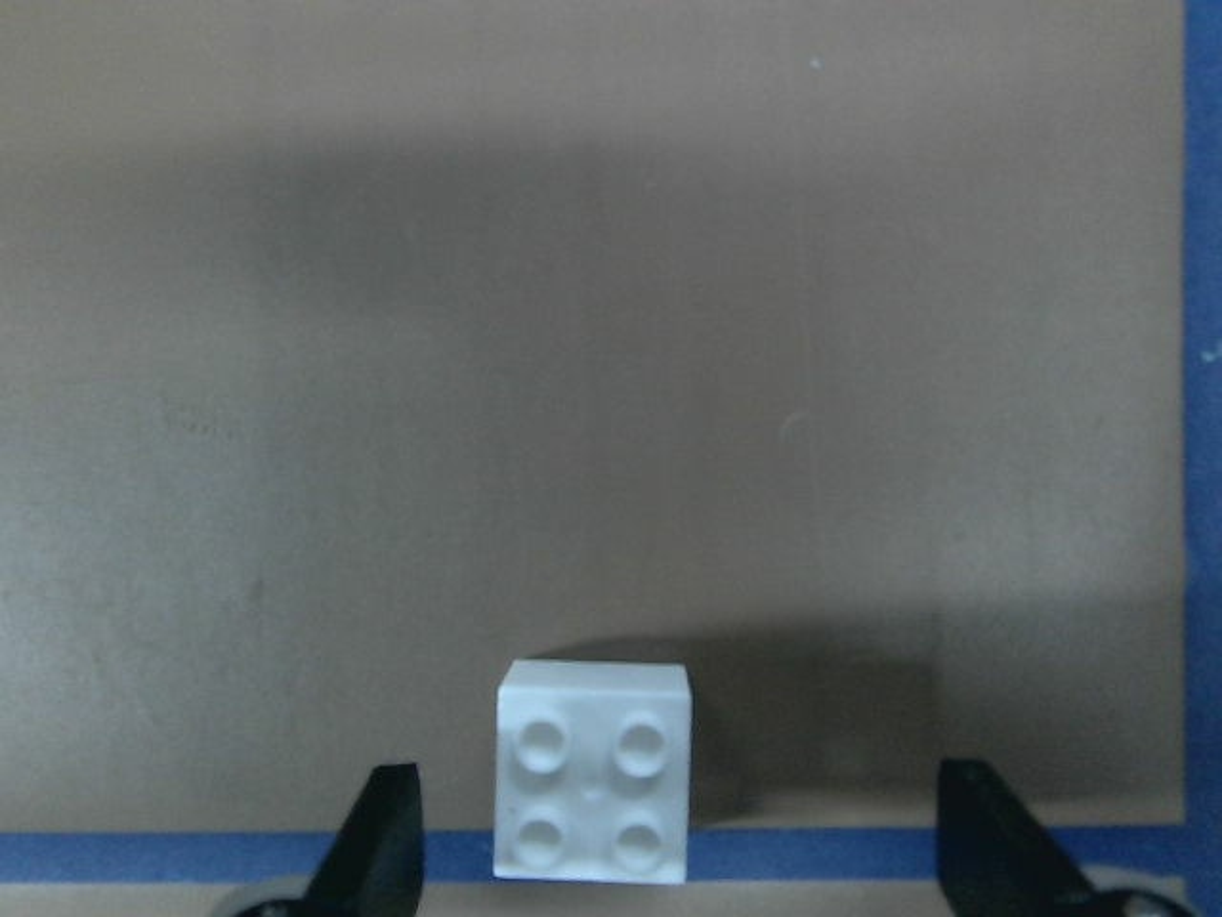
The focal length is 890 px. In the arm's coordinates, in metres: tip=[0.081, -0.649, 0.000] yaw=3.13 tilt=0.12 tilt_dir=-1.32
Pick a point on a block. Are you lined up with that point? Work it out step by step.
Block: pixel (592, 734)
Spot straight below the gripper: (684, 779)
Error right in the image: about -0.015 m
Error up in the image: about 0.013 m
Image right, in the arm's axes = (cos(yaw), sin(yaw)) = (cos(3.13), sin(3.13)) = (-1.000, 0.012)
Image up, in the arm's axes = (-sin(yaw), cos(yaw)) = (-0.012, -1.000)
Move = error right * image right + error up * image up = -0.015 * (-1.000, 0.012) + 0.013 * (-0.012, -1.000) = (0.015, -0.013) m
Goal = tip + move = (0.081, -0.649) + (0.015, -0.013) = (0.096, -0.662) m
Length of the move = sqrt(0.015^2 + (-0.013)^2) = 0.01985 m
Lined up (within 0.02 m)? 0.01985 < 0.02, so yes
